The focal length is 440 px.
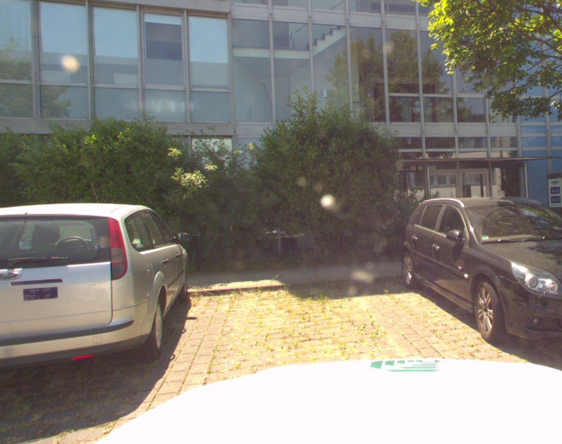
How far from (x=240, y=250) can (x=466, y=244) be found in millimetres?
6968

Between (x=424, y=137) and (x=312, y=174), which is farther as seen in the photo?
(x=424, y=137)

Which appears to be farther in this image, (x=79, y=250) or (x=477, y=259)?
(x=477, y=259)

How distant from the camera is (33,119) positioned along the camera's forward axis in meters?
13.3

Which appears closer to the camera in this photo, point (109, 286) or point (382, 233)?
point (109, 286)

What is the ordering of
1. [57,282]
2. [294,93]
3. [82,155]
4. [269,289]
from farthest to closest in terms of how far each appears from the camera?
[294,93]
[82,155]
[269,289]
[57,282]

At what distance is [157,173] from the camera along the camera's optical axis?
31.5 ft

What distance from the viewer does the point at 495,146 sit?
15.5 metres

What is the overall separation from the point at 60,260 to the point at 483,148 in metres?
15.6

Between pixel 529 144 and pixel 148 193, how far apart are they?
1224 cm

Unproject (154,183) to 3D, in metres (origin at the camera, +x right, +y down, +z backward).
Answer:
(-2.34, -0.77, -9.64)

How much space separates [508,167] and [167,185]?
462 inches

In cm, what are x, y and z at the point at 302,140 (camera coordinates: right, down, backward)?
(54, -182, -1001)

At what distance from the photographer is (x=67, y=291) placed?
390 cm

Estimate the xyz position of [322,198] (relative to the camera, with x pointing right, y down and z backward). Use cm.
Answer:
(98, -50, -973)

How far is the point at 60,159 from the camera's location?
950 cm

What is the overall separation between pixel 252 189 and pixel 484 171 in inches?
342

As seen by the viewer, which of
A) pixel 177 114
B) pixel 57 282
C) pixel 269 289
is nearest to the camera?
pixel 57 282

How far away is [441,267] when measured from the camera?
5.51 meters

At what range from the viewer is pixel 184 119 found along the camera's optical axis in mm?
13768

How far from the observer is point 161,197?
32.0 ft

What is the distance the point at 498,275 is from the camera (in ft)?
13.0

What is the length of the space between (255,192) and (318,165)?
145cm
